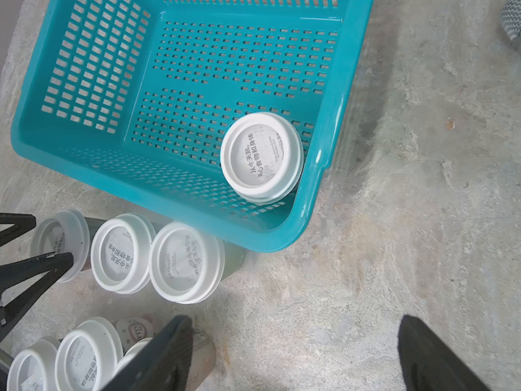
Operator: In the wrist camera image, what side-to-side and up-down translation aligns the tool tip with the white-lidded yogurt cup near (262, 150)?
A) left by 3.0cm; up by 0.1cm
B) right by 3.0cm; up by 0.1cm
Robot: A
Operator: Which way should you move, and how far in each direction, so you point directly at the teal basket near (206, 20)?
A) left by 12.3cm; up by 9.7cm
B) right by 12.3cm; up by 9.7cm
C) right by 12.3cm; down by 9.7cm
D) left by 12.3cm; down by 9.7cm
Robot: A
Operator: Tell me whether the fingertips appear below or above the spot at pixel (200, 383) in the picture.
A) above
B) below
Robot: A
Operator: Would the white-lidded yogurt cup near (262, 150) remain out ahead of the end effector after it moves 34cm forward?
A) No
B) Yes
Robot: A
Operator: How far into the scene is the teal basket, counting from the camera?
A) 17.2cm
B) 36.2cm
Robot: B
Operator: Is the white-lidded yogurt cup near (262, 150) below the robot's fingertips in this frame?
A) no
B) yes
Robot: A
